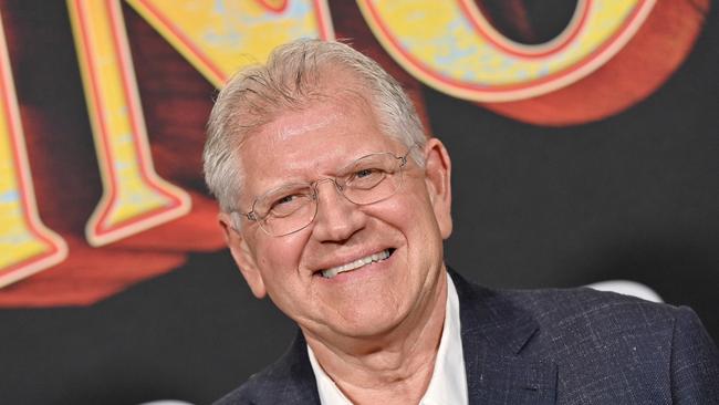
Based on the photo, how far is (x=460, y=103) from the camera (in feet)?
18.7

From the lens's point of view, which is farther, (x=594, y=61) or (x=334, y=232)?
(x=594, y=61)

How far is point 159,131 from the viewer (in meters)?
5.52

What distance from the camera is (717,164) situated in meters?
5.65

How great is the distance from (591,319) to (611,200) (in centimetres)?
141

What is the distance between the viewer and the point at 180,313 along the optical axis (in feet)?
18.5

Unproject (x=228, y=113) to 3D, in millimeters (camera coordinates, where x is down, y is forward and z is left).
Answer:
(-174, 4172, 256)

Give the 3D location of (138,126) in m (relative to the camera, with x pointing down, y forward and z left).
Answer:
(-0.20, 5.50, 0.57)

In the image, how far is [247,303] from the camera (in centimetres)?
568

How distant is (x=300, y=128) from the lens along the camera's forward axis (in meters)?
4.03

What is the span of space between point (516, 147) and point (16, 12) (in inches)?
53.7

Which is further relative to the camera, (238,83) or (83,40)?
(83,40)

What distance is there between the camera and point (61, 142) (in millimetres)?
5410

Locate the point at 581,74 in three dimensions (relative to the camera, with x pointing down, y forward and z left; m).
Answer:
(-0.34, 5.66, -0.59)

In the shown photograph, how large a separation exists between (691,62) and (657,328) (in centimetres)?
158

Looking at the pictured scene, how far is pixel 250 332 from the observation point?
5695 millimetres

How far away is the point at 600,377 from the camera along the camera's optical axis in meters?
4.14

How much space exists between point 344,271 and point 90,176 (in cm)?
157

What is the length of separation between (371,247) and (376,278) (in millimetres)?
59

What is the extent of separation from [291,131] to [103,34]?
1.56m

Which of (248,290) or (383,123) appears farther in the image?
(248,290)
